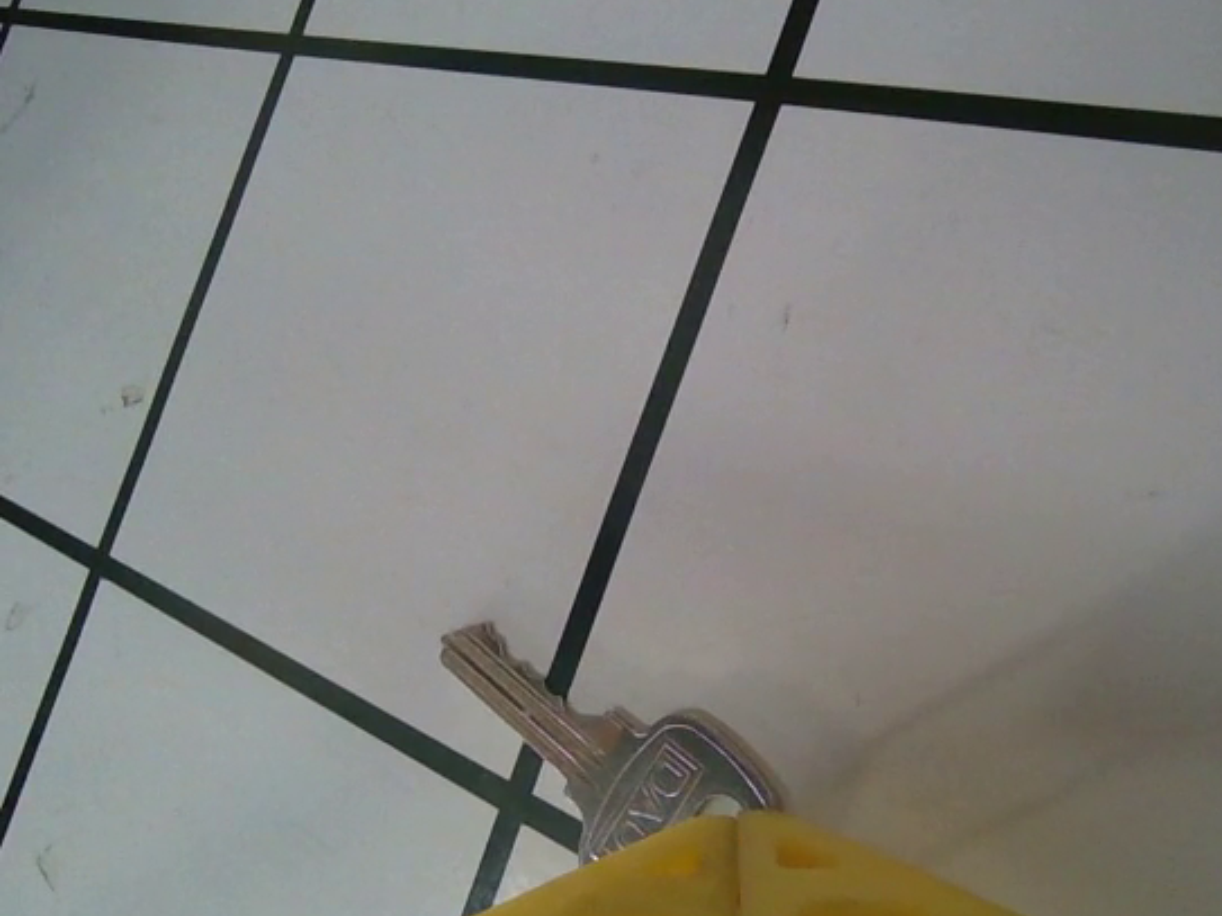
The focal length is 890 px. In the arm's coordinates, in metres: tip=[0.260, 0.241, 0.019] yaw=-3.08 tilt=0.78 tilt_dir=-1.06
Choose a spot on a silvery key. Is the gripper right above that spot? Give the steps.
Silvery key: at (590, 741)
Spot straight below the gripper: (771, 853)
Gap right in the image ≈ -0.023 m
Gap up in the image ≈ 0.013 m
Image right, in the arm's axes = (cos(yaw), sin(yaw)) = (cos(-3.08), sin(-3.08)) = (-0.998, -0.062)
Image up, in the arm's axes = (-sin(yaw), cos(yaw)) = (0.062, -0.998)
Move = gap right × image right + gap up × image up = -0.023 × (-0.998, -0.062) + 0.013 × (0.062, -0.998) = (0.024, -0.012) m
New position = tip + move = (0.260, 0.241) + (0.024, -0.012) = (0.284, 0.229) m
Length of the move = √(0.024² + (-0.012)²) = 0.027 m
Lined up (within 0.02 m)? 0.027 ≥ 0.02, so no
